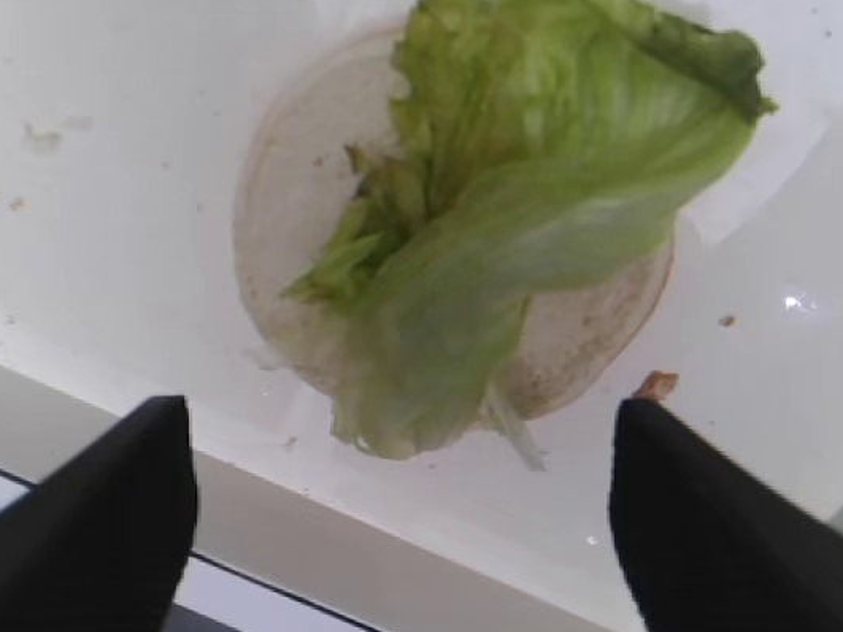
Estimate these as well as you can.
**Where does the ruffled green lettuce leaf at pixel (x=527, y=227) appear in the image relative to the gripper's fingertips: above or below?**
In the image, the ruffled green lettuce leaf at pixel (x=527, y=227) is above the gripper's fingertips.

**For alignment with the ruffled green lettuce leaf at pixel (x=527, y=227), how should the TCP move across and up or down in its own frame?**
Go 0.021 m to the right and 0.029 m up.

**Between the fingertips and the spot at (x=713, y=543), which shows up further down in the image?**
The spot at (x=713, y=543) is further down in the image.

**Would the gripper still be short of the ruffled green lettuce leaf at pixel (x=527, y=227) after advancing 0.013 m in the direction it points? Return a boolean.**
True

